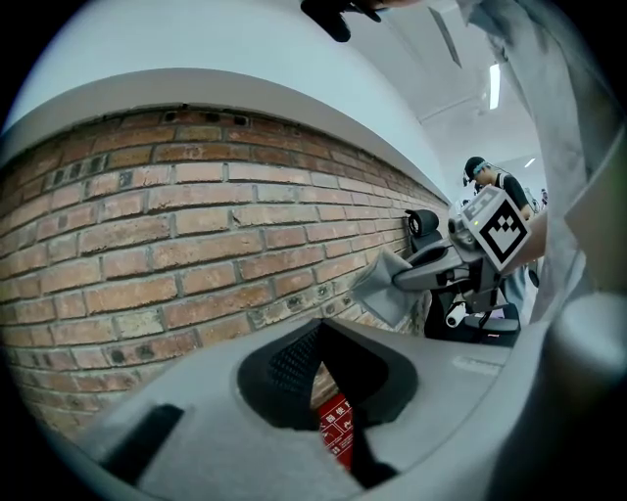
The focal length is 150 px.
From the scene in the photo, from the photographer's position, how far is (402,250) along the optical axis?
75.9 cm

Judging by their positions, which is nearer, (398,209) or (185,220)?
(185,220)

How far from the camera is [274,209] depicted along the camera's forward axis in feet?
1.176

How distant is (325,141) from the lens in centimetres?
49.8

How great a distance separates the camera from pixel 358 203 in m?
0.563

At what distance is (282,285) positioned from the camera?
350 mm

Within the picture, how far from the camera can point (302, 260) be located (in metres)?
0.390

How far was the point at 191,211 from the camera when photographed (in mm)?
247

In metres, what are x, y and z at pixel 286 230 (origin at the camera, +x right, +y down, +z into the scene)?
(-0.076, -0.046, 0.373)

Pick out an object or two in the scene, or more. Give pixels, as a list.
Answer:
- red box (336, 438)

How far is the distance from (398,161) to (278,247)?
808 mm

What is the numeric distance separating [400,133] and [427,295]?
46.04 inches

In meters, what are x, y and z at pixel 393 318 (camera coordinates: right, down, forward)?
(0.122, 0.112, 0.206)

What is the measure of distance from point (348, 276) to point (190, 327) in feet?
1.477

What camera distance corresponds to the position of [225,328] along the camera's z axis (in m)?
0.262

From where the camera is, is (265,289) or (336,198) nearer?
(265,289)

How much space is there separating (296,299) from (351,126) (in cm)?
57.8

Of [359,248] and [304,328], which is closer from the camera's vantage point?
[304,328]
